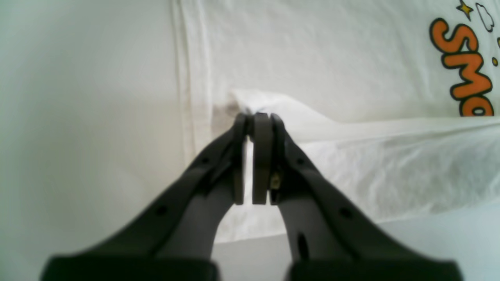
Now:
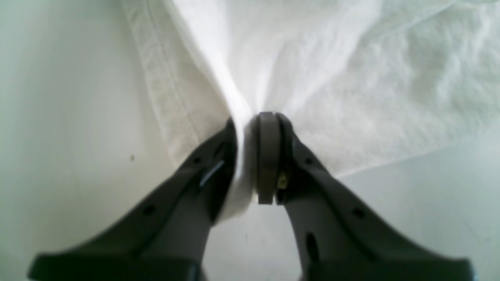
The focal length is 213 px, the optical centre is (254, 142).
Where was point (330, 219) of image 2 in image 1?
on the gripper
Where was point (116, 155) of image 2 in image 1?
hidden
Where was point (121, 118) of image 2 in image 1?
hidden
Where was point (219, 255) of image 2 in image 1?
out of view
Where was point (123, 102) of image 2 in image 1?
hidden
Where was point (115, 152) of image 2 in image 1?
hidden
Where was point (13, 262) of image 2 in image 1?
out of view
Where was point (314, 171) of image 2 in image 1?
on the gripper
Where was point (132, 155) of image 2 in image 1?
hidden
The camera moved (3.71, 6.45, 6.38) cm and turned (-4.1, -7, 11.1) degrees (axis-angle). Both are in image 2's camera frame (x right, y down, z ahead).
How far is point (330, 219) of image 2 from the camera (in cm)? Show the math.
In image 1: it moves with the camera, so can't triangulate
Depth by eye ≈ 6.4 cm
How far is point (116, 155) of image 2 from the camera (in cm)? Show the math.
In image 1: hidden, so can't triangulate
Depth by eye ≈ 11.4 cm
